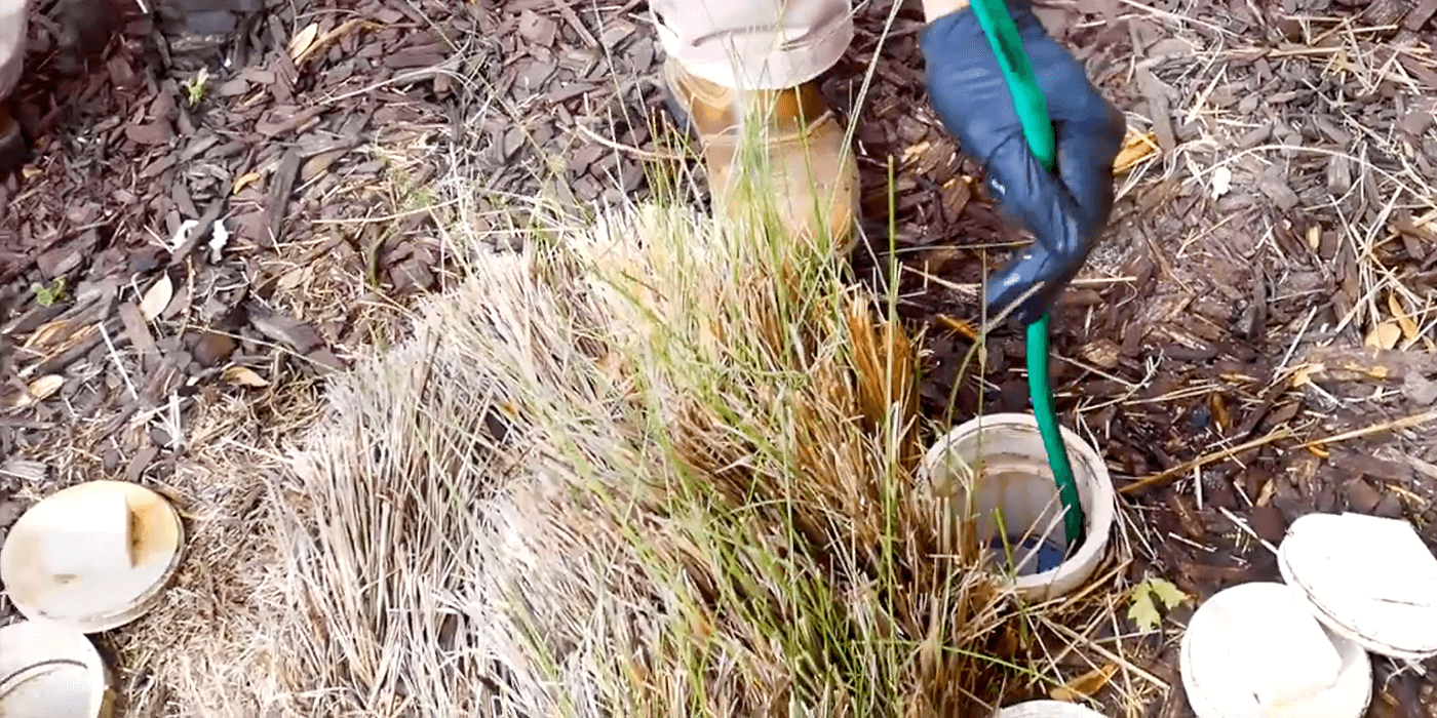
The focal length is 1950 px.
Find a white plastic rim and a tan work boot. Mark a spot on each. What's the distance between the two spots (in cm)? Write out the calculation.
White plastic rim: at (1027, 491), depth ≈ 129.6 cm
Tan work boot: at (786, 148), depth ≈ 141.5 cm
Difference in the image plane ≈ 28.7 cm
Depth difference = 141.5 - 129.6 = 11.9 cm
Total distance = √(difference in the image plane² + depth difference²) = √(28.7² + 11.9²) = 31.1 cm
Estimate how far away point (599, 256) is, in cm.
130.2
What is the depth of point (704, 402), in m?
1.182
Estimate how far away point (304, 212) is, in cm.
153.4
